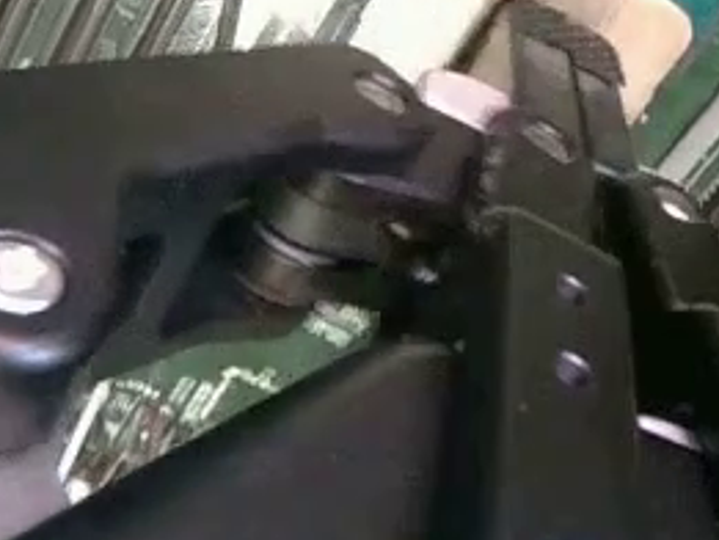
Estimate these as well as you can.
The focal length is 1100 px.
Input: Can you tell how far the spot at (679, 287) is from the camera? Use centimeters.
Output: Roughly 11.1 centimeters.
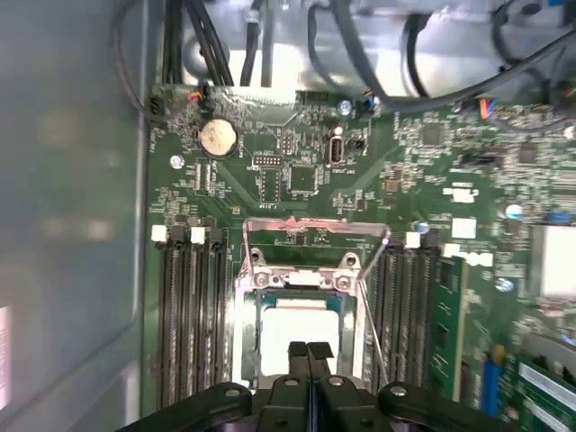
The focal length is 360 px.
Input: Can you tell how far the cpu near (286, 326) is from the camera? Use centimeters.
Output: Roughly 20.2 centimeters.
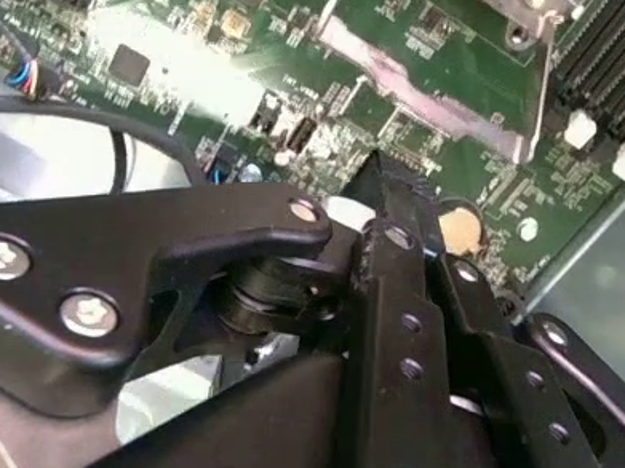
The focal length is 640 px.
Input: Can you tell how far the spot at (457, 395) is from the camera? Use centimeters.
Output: Roughly 10.5 centimeters.
